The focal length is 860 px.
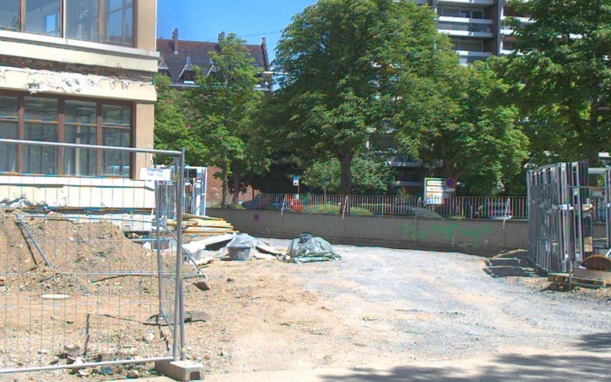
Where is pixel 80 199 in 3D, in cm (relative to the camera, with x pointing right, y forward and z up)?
(-728, 2780, -27)

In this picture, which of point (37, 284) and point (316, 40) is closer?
point (37, 284)

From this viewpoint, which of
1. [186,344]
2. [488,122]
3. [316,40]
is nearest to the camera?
[186,344]

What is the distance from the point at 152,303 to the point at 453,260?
46.1 ft

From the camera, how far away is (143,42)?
2934 centimetres

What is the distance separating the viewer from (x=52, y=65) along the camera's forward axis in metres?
27.3

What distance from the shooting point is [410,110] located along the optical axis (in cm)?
3806

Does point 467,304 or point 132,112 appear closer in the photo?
point 467,304

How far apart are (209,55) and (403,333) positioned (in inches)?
1521

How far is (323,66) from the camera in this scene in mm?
41289

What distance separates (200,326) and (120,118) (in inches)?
760

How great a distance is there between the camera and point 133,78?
29111 mm

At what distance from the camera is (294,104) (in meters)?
39.3

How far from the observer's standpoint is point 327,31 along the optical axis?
3896 centimetres

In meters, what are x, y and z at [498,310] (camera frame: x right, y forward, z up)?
(3.14, 14.02, -1.85)

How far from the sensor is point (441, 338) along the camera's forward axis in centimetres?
1104

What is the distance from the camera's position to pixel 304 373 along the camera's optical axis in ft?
26.7

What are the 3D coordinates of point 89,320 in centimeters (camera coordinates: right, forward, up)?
(-285, 1129, -163)

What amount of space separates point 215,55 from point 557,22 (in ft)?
73.9

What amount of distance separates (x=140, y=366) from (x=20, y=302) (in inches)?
213

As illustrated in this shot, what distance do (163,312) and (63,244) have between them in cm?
592

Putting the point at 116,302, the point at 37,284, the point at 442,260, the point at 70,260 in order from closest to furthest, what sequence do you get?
the point at 116,302, the point at 37,284, the point at 70,260, the point at 442,260

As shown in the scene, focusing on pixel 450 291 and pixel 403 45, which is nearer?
pixel 450 291
